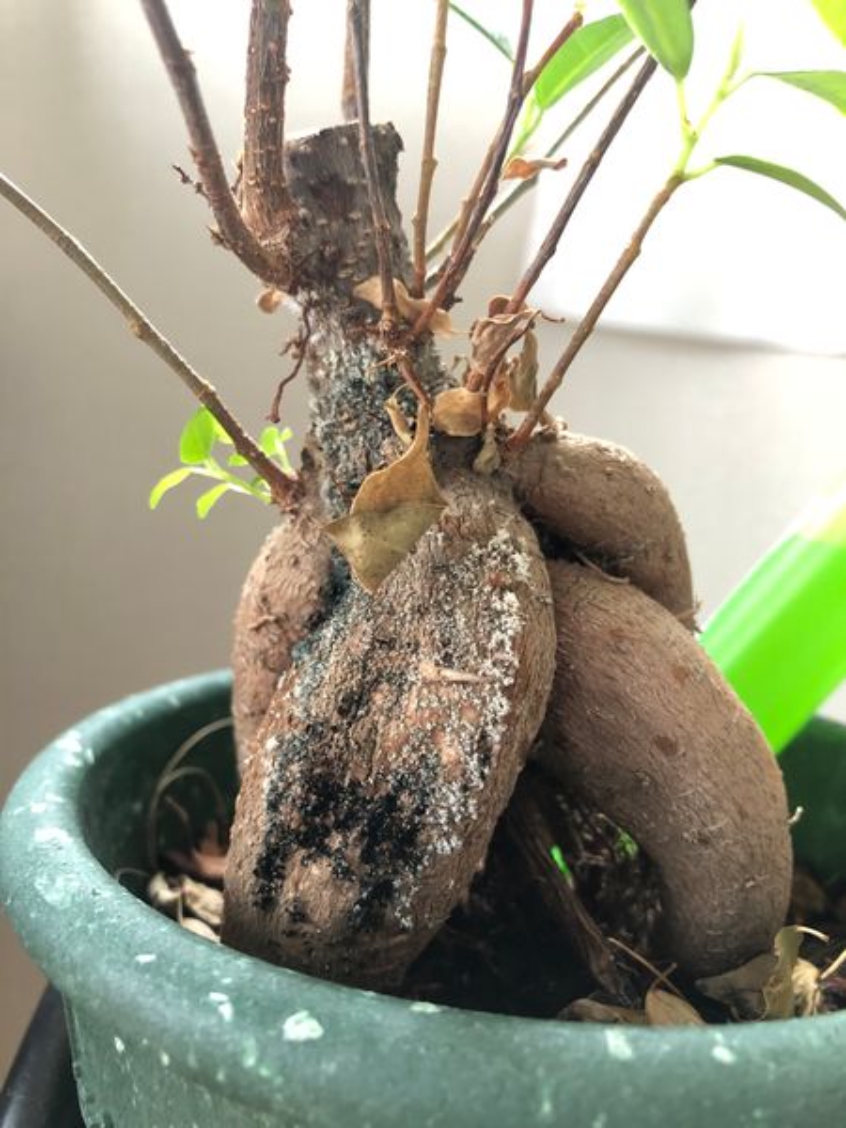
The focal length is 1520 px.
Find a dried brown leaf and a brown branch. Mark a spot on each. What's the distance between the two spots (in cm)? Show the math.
Dried brown leaf: pixel (405, 305), depth ~ 30.5 cm
Brown branch: pixel (593, 316), depth ~ 30.0 cm
Gap across the image ~ 3.7 cm
Depth gap = 30.5 - 30.0 = 0.5 cm
Straight-line distance = sqrt(gap across the image**2 + depth gap**2) = sqrt(3.7**2 + 0.5**2) = 3.7 cm
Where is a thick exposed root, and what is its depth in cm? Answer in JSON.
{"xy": [393, 751], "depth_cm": 29.0}
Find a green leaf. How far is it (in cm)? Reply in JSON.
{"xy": [579, 59], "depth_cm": 31.7}
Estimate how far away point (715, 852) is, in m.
0.315
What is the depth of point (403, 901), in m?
0.287
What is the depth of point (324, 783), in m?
0.297
